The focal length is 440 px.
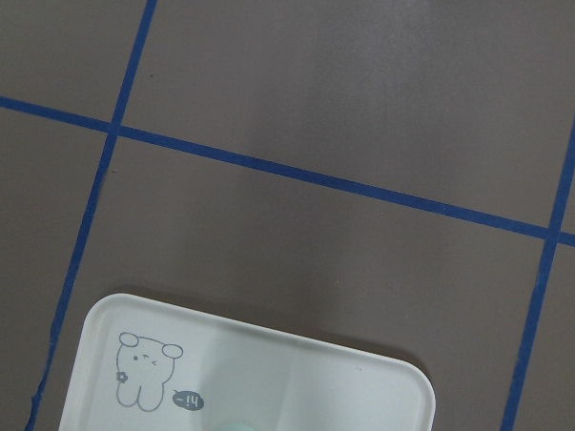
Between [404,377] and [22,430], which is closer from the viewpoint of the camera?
[404,377]

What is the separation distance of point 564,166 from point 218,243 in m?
0.309

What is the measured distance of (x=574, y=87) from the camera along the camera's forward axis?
380mm

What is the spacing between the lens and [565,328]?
36.9 centimetres

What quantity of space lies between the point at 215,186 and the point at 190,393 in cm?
18.5

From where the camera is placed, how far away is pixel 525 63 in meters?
0.385

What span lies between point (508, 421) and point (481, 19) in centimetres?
35.0

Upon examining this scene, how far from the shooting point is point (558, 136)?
379 millimetres

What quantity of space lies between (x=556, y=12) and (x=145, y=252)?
425mm

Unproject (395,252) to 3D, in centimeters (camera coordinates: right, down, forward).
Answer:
(9.4, 3.2, 38.4)

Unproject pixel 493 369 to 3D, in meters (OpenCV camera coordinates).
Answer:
(0.175, 0.131, 0.371)

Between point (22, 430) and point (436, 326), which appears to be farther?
point (22, 430)

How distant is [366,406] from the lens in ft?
1.230

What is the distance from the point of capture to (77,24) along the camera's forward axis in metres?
0.423

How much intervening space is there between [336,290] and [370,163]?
116mm

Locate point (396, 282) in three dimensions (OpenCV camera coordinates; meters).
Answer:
(0.095, 0.059, 0.382)

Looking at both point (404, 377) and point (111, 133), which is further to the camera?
point (111, 133)

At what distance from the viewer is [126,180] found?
16.08 inches

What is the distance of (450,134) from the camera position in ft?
1.268

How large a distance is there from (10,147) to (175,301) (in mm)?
218

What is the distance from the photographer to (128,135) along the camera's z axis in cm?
41.1
